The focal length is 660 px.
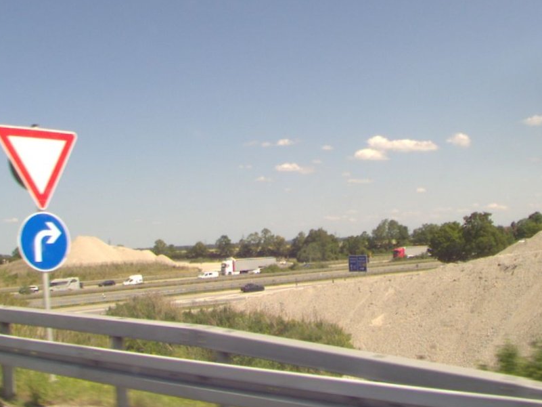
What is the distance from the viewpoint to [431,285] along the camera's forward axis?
42285 millimetres

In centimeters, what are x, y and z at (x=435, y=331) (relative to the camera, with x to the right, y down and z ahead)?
(908, 678, 3633)

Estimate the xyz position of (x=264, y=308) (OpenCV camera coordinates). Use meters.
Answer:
(-0.54, 8.66, 56.48)

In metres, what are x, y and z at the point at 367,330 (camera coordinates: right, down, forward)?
(6.06, 7.64, 41.38)

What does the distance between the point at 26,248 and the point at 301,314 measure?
4399cm

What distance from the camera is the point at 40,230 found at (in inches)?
337

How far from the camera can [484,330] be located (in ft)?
111

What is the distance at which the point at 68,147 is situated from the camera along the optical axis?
9.04 metres

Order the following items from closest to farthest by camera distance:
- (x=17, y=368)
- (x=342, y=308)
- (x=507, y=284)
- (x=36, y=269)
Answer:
(x=17, y=368), (x=36, y=269), (x=507, y=284), (x=342, y=308)

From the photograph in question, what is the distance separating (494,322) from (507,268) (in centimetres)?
481

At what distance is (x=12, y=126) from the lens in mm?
8621

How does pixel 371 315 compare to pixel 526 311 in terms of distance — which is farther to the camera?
pixel 371 315

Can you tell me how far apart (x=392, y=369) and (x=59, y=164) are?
96.5 feet

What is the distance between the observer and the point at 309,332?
41.4m

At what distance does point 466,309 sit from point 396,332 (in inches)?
181

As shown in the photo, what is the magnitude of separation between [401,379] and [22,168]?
28680 mm

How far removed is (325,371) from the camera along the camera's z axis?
37935 millimetres

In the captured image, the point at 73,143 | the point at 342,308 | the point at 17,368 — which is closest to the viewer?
the point at 17,368

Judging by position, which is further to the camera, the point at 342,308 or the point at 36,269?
the point at 342,308

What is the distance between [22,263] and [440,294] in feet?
113

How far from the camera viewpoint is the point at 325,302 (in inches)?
1991

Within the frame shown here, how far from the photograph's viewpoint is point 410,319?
39598mm
